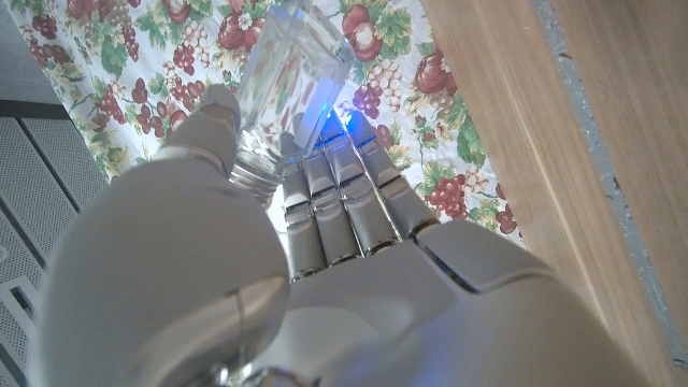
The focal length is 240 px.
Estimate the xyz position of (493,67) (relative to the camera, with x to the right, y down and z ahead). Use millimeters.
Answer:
(195, -152, 302)

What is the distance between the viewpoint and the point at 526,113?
0.28 meters

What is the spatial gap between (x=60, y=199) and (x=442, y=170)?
1514 millimetres

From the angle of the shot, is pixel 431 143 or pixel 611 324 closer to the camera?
pixel 611 324

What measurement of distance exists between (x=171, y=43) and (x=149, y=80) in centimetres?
9.6

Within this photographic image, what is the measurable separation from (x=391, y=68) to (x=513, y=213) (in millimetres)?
349

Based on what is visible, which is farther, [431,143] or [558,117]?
[431,143]

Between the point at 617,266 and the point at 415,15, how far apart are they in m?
0.44

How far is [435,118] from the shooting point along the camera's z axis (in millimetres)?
463

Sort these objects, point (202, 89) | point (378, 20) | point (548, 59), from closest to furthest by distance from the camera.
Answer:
1. point (548, 59)
2. point (378, 20)
3. point (202, 89)

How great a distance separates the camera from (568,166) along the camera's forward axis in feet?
0.84

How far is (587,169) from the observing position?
231 millimetres

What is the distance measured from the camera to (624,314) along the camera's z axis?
0.927ft

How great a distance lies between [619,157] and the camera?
0.19 meters

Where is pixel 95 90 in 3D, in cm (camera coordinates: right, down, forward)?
(-61.6, -25.1, 61.0)

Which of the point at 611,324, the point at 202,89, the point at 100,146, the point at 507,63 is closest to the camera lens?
the point at 507,63

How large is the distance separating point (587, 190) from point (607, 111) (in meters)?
0.09

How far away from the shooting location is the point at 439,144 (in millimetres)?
470

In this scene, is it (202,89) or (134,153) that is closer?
(202,89)

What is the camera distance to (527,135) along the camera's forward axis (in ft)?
0.99

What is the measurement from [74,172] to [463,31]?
1.58 meters

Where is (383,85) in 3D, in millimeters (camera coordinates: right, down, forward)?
(87, -203, 468)

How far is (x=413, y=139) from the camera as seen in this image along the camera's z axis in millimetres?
475
